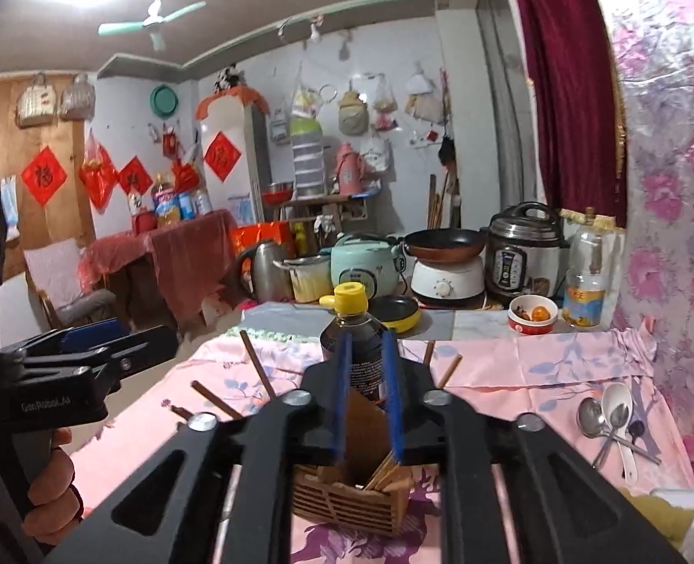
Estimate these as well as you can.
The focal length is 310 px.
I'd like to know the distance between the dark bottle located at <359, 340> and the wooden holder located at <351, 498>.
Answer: Just about 16.4cm.
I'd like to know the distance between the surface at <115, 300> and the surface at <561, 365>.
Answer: Just about 236.0cm.
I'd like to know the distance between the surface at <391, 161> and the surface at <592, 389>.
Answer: Just about 222.2cm.
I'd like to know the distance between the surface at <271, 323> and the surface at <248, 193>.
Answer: Just about 182.9cm.
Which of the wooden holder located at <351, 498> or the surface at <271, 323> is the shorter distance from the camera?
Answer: I'd say the wooden holder located at <351, 498>.
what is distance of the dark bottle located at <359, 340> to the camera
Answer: That's 30.2cm.
